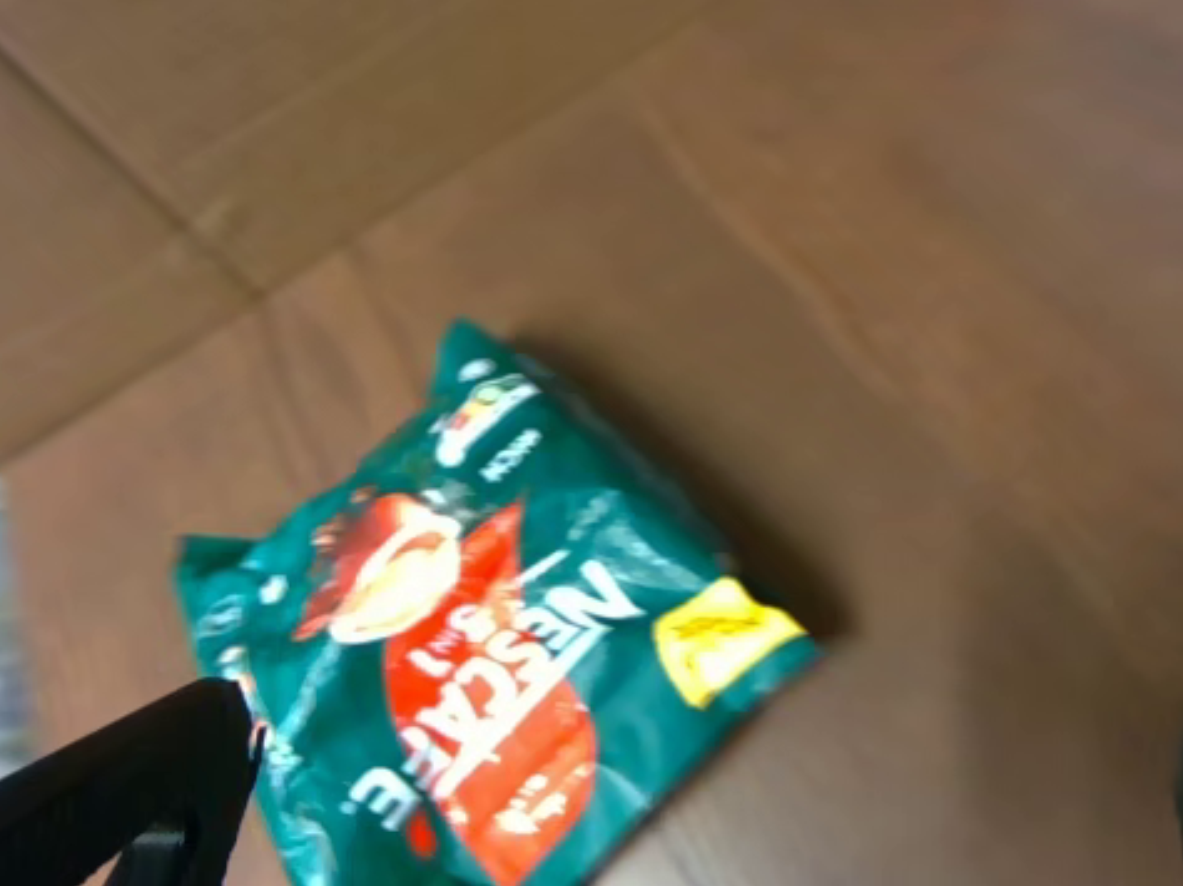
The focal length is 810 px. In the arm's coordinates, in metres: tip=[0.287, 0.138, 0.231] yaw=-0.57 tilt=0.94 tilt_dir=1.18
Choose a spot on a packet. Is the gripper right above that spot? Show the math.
Packet: at (494, 638)
Spot straight below the gripper: (787, 809)
Error right in the picture ≈ -0.098 m
Error up in the picture ≈ 0.057 m
Picture right, in the arm's axes = (cos(yaw), sin(yaw)) = (cos(-0.57), sin(-0.57)) = (0.842, -0.540)
Picture up, in the arm's axes = (-sin(yaw), cos(yaw)) = (0.540, 0.842)
Move = error right × picture right + error up × picture up = -0.098 × (0.842, -0.540) + 0.057 × (0.540, 0.842) = (-0.052, 0.101) m
Goal = tip + move = (0.287, 0.138) + (-0.052, 0.101) = (0.235, 0.239) m
Distance to move = √((-0.052)² + 0.101²) = 0.114 m
Lined up (within 0.02 m)? 0.114 ≥ 0.02, so no
